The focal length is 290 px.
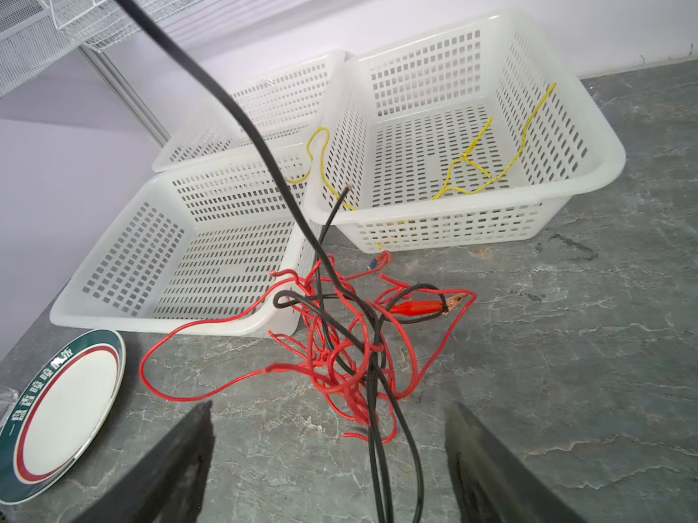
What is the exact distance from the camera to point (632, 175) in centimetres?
33.5

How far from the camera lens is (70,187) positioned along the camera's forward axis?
0.627 m

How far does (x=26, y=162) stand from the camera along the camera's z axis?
0.559m

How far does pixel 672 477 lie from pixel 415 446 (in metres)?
0.160

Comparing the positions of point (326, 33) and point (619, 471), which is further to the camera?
point (326, 33)

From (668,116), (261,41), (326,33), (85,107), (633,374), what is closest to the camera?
(633,374)

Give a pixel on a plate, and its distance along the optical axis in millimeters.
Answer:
(58, 408), 389 millimeters

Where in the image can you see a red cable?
(359,405)

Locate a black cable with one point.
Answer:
[262, 148]

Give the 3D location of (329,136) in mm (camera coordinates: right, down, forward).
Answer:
(-25, -143, 350)

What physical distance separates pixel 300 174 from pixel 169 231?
267mm

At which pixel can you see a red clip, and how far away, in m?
(420, 307), 0.316 m

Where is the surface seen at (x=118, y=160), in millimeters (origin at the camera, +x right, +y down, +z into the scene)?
(-605, -249, 719)

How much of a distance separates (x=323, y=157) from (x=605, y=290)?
30.1cm

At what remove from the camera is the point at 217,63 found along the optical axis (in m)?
0.614

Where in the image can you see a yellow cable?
(463, 164)

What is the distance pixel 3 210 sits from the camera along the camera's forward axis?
0.531 metres

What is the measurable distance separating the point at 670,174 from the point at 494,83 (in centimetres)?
23.9

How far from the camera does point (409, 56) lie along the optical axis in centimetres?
46.1

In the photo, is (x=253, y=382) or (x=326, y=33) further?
(x=326, y=33)

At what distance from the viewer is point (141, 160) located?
2.529 ft

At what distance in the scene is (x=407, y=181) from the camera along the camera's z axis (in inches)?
16.71
